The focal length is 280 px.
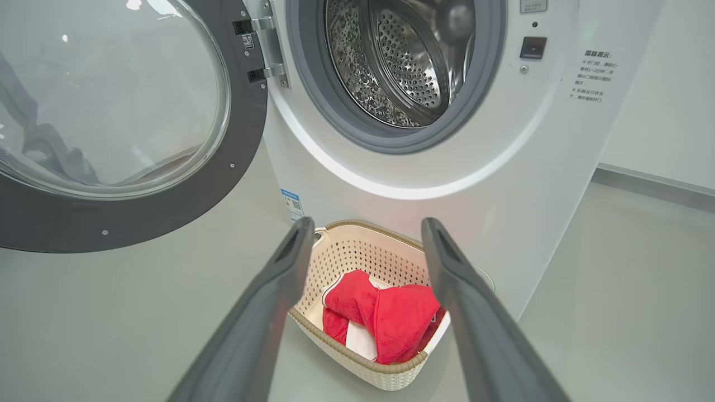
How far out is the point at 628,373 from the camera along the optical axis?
0.400 m

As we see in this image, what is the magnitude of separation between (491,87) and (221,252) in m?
0.669

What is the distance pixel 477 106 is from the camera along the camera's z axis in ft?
1.057

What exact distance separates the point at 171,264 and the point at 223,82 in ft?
1.618

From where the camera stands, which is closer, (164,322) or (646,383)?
(646,383)

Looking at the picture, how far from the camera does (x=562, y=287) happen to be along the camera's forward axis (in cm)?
53.4

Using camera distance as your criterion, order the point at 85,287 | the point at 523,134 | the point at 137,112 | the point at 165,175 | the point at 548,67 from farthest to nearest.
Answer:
the point at 85,287, the point at 165,175, the point at 137,112, the point at 523,134, the point at 548,67

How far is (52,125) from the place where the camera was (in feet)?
0.999

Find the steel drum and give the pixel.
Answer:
[402, 62]

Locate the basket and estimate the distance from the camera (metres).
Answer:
(357, 251), 0.556 metres

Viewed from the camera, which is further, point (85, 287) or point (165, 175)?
point (85, 287)

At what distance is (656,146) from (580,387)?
65.3cm

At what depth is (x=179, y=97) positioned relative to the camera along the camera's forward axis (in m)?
0.375

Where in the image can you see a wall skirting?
(653, 183)

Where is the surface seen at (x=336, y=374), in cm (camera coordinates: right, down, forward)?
(-2.9, 28.0, 43.4)

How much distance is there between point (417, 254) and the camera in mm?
476

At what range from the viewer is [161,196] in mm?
412

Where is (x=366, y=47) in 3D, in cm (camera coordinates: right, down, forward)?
(2.9, -37.1, 67.0)

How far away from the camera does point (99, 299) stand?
23.43 inches

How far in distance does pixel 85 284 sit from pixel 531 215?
3.062 ft
